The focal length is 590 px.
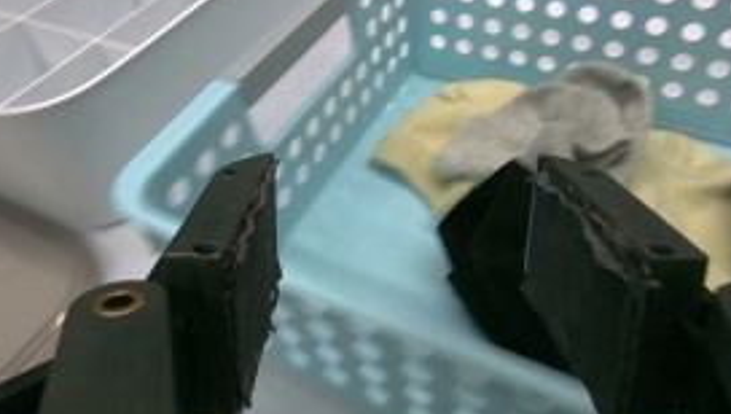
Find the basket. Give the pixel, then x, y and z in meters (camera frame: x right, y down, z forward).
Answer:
(616, 12), at (0.115, -0.089, 0.262)

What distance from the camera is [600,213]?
82mm

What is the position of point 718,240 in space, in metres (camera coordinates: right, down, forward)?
(0.137, 0.013, 0.230)

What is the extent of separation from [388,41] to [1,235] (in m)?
0.21

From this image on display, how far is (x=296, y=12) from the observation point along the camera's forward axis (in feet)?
0.77

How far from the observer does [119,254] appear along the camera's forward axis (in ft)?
0.86

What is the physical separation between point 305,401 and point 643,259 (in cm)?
16.4

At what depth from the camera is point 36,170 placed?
24.0 centimetres

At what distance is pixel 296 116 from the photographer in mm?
244

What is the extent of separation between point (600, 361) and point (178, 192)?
0.481 feet

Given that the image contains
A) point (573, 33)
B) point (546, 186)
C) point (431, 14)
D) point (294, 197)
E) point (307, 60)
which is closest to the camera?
point (546, 186)

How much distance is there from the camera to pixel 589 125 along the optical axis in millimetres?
229

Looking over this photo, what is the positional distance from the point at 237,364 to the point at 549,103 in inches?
8.51

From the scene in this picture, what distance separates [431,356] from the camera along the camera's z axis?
0.15m

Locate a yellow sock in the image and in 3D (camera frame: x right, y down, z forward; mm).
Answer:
(431, 127), at (32, -39, 282)

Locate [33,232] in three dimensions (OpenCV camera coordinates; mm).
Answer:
(-157, 12, 274)

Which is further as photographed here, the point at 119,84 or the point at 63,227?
the point at 63,227

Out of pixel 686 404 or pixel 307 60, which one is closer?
pixel 686 404

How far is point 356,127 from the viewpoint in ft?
0.95
